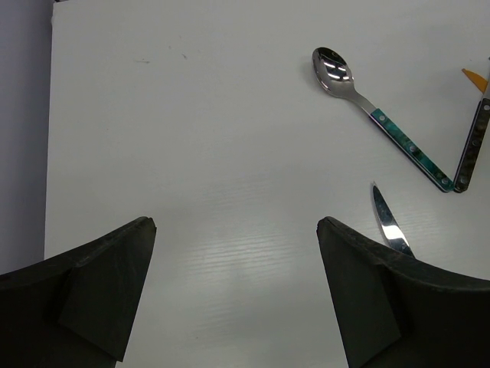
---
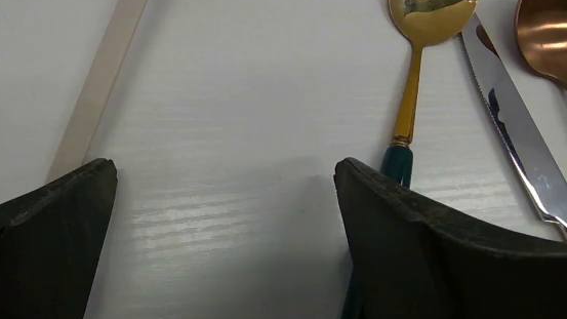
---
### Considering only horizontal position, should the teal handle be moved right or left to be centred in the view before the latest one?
left

